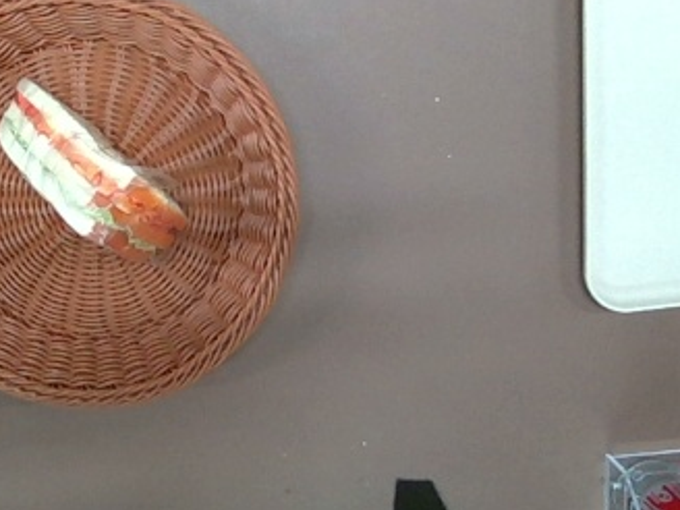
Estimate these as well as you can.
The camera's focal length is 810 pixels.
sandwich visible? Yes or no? yes
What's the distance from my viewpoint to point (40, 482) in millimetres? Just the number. 624
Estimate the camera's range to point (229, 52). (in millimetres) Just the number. 515
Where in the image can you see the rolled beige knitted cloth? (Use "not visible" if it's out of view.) not visible
